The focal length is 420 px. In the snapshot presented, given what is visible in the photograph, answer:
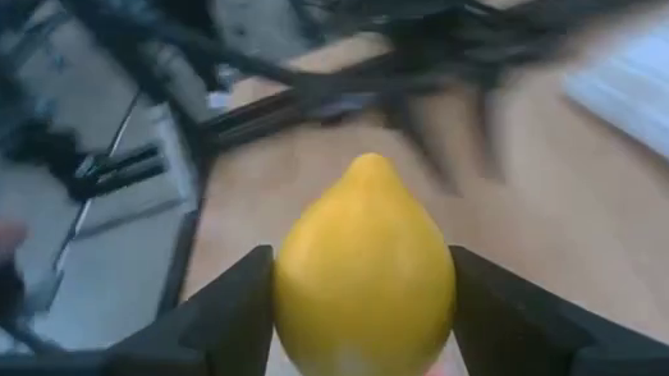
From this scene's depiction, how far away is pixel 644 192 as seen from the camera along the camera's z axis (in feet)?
1.005

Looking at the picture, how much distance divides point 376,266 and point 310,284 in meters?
0.014

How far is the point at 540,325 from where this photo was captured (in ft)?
0.209

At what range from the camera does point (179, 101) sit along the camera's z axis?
1.878 ft

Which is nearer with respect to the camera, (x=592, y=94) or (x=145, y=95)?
(x=592, y=94)

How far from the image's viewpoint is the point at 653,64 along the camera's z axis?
1.077 feet

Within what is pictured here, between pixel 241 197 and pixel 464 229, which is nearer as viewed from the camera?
pixel 464 229

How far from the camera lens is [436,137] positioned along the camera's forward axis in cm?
42.5

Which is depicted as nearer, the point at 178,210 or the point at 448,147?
the point at 448,147

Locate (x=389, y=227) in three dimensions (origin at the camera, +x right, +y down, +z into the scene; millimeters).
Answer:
(11, 8, 87)

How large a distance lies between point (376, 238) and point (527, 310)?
0.030 meters

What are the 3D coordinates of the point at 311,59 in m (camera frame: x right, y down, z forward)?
(-0.033, -0.183, 0.599)

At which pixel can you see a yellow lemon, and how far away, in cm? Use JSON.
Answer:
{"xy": [362, 284], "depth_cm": 8.3}

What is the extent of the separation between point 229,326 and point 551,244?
301 mm

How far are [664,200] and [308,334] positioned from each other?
31.8cm

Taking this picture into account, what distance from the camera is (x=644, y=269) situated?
275 mm

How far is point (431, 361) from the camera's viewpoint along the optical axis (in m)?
0.092

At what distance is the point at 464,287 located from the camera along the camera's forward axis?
0.088 meters
